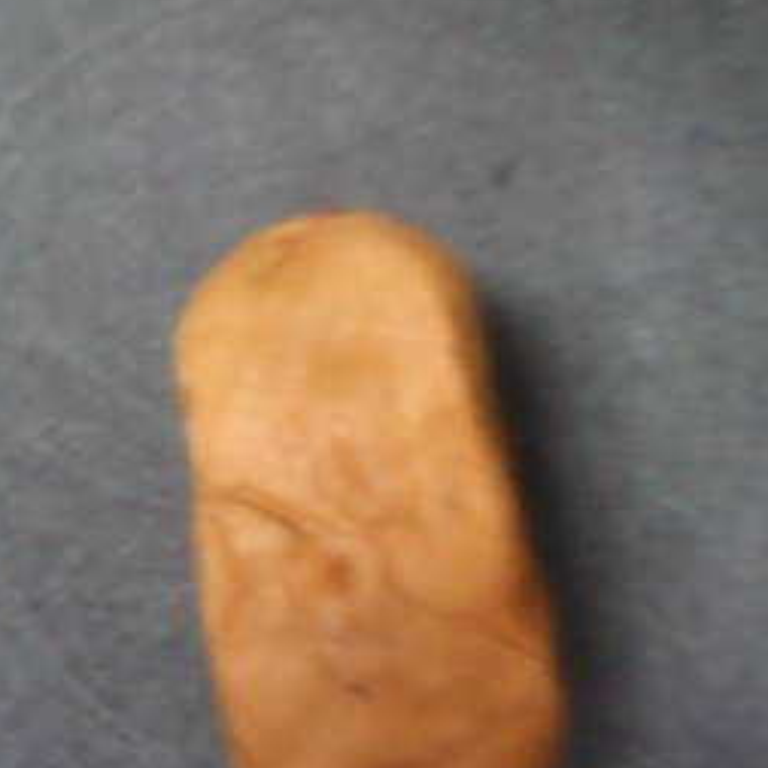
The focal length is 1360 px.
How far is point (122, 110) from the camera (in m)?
0.255
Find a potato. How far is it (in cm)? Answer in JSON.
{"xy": [371, 590], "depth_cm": 19.1}
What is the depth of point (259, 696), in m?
0.189
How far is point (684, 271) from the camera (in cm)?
24.9
